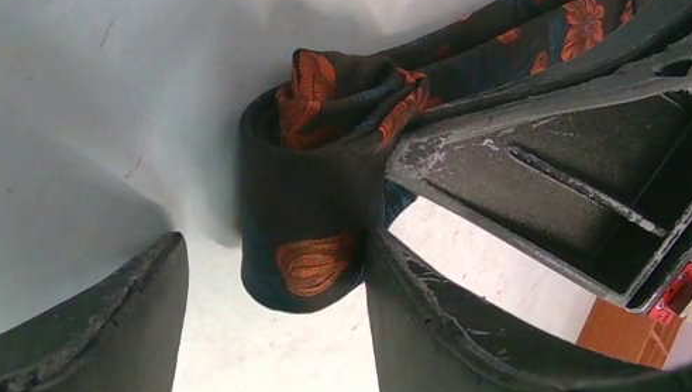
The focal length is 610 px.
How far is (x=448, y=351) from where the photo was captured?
0.08 m

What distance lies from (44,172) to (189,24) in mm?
45

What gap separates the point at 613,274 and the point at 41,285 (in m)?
0.15

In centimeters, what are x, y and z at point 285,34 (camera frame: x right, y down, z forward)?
(-1.6, -4.2, 15.5)

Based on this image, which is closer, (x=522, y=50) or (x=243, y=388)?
(x=243, y=388)

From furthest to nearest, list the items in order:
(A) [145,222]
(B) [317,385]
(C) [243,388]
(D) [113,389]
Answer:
1. (B) [317,385]
2. (C) [243,388]
3. (A) [145,222]
4. (D) [113,389]

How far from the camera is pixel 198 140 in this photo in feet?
0.47

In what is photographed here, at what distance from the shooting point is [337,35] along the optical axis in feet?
0.56

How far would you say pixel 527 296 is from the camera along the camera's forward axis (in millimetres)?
408

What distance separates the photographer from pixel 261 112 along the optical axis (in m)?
0.14

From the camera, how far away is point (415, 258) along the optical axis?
126mm

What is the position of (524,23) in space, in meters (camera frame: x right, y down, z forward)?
(0.068, -0.067, 0.241)

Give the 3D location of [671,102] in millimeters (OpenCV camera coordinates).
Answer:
(87, -26, 173)

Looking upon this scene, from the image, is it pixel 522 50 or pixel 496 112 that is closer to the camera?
pixel 496 112

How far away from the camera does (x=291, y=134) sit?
135mm

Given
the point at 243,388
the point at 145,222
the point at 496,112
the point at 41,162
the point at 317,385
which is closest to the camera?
the point at 41,162

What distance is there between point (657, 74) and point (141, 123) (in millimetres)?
133

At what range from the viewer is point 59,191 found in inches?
4.68

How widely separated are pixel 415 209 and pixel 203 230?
0.11 metres

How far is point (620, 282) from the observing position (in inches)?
7.09

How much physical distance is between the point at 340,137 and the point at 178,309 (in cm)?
5.5

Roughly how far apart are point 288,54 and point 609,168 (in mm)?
95
